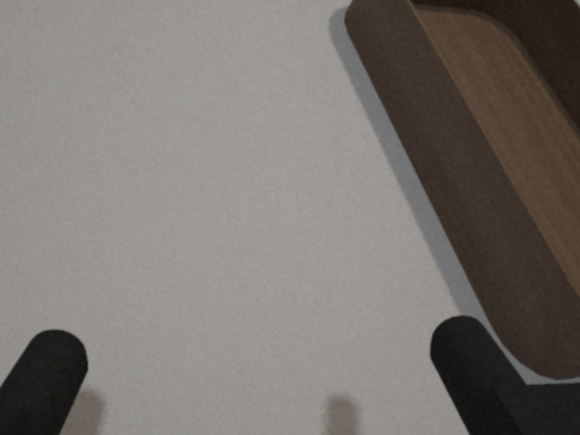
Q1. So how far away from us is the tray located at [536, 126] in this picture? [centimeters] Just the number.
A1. 33

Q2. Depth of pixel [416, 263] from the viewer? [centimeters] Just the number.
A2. 24

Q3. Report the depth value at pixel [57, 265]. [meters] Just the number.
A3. 0.18

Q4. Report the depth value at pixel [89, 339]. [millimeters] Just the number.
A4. 171

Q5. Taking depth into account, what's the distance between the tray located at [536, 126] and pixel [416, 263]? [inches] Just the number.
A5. 6

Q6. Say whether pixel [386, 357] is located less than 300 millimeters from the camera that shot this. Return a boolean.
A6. true

